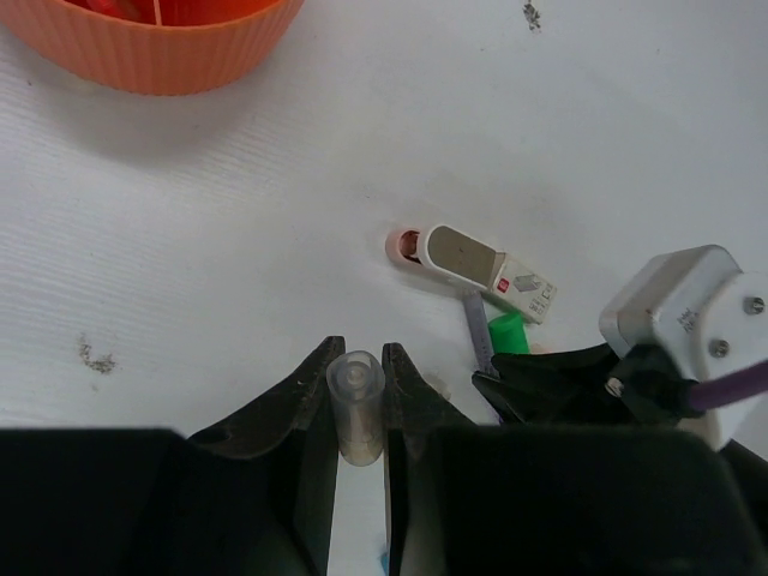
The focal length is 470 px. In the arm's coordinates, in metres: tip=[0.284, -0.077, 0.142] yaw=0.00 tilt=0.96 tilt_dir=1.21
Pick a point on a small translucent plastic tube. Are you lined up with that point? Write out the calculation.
Small translucent plastic tube: pixel (357, 414)
Spot straight below the gripper: (265, 323)
Offset right in the image ≈ -0.014 m, after correcting for the viewing angle (in raw pixels, the point is right of the landing spot)
Offset up in the image ≈ -0.012 m
Image right, in the arm's axes = (cos(yaw), sin(yaw)) = (cos(0.00), sin(0.00)) = (1.000, 0.000)
Image up, in the arm's axes = (-sin(yaw), cos(yaw)) = (0.000, 1.000)
Move = offset right · image right + offset up · image up = -0.014 · (1.000, 0.000) + (-0.012) · (0.000, 1.000) = (-0.014, -0.012) m
Target = tip + move = (0.284, -0.077) + (-0.014, -0.012) = (0.270, -0.089) m
Distance to move = √((-0.014)² + (-0.012)²) = 0.018 m
Lined up (within 0.02 m)? 0.018 < 0.02, so yes
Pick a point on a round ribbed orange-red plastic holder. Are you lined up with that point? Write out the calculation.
Round ribbed orange-red plastic holder: pixel (168, 60)
Spot straight below the gripper: (265, 323)
Offset right in the image ≈ -0.055 m
Offset up in the image ≈ 0.104 m
Image right, in the arm's axes = (cos(yaw), sin(yaw)) = (cos(0.00), sin(0.00)) = (1.000, 0.000)
Image up, in the arm's axes = (-sin(yaw), cos(yaw)) = (0.000, 1.000)
Move = offset right · image right + offset up · image up = -0.055 · (1.000, 0.000) + 0.104 · (0.000, 1.000) = (-0.055, 0.104) m
Target = tip + move = (0.284, -0.077) + (-0.055, 0.104) = (0.229, 0.027) m
Distance to move = √((-0.055)² + 0.104²) = 0.118 m
Lined up (within 0.02 m)? 0.118 ≥ 0.02, so no
